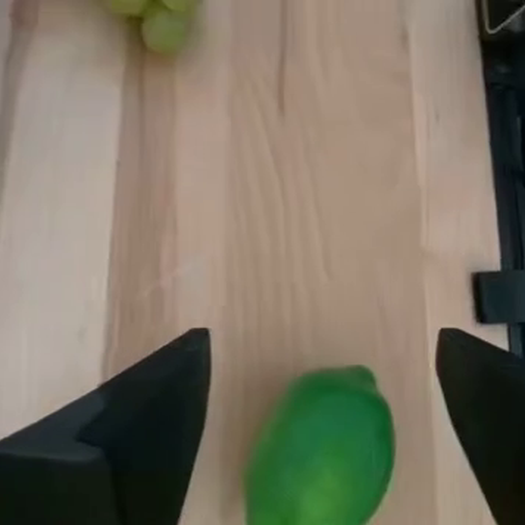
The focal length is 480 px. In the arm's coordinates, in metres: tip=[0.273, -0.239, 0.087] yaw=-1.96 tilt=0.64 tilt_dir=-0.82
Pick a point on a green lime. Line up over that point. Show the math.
Green lime: pixel (321, 465)
Spot straight below the gripper: (236, 364)
Error right in the picture ≈ 0.018 m
Error up in the picture ≈ -0.033 m
Picture right, in the arm's axes = (cos(yaw), sin(yaw)) = (cos(-1.96), sin(-1.96)) = (-0.379, -0.925)
Picture up, in the arm's axes = (-sin(yaw), cos(yaw)) = (0.925, -0.379)
Move = error right × picture right + error up × picture up = 0.018 × (-0.379, -0.925) + (-0.033) × (0.925, -0.379) = (-0.037, -0.004) m
New position = tip + move = (0.273, -0.239) + (-0.037, -0.004) = (0.236, -0.243) m
Length of the move = √((-0.037)² + (-0.004)²) = 0.037 m
Lined up to begin with (within 0.02 m)? 0.037 ≥ 0.02, so no
